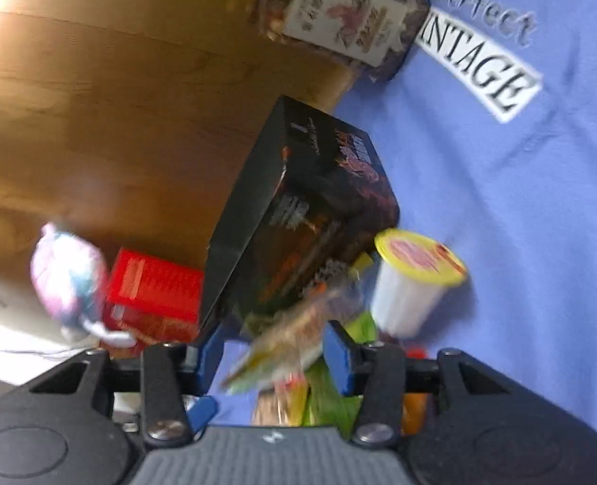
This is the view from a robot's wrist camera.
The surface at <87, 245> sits 46 centimeters from the camera.
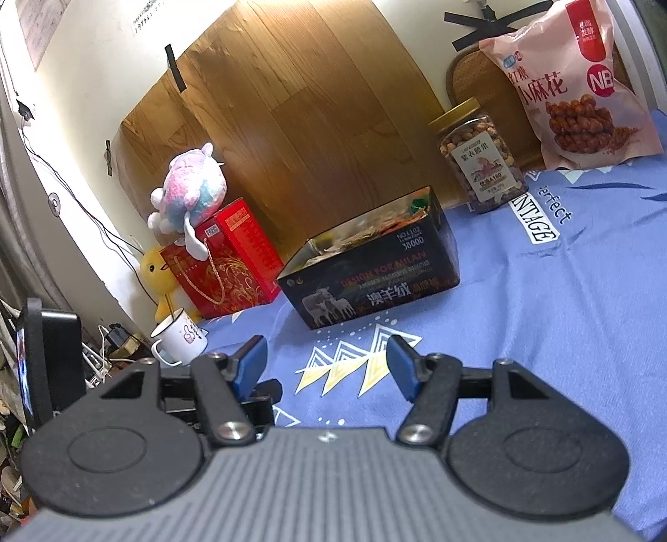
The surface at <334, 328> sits 36 centimeters from the camera.
